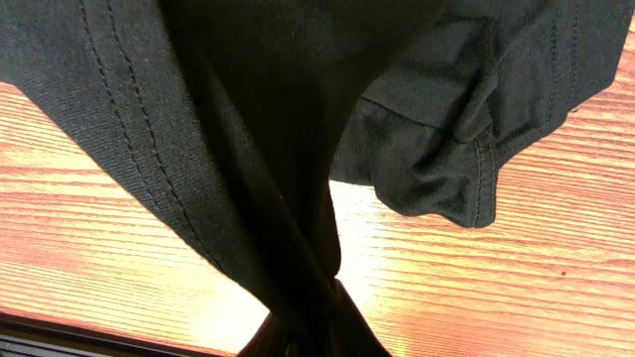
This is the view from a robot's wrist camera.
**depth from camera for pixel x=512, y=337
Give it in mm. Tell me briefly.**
From the viewpoint of this photo, pixel x=512, y=337 is 240 mm away.

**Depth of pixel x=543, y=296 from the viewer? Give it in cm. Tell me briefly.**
In this image, the depth of pixel x=543, y=296 is roughly 21.5 cm.

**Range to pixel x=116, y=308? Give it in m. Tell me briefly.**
From the lens, pixel x=116, y=308 is about 0.289 m away.

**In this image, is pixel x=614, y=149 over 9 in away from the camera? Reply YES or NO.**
NO

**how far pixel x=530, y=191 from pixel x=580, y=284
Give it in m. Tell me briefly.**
In the real scene, pixel x=530, y=191 and pixel x=580, y=284 are separated by 0.086 m, point to point.

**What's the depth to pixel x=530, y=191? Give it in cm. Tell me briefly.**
Relative to the camera, pixel x=530, y=191 sits at a depth of 17.7 cm.

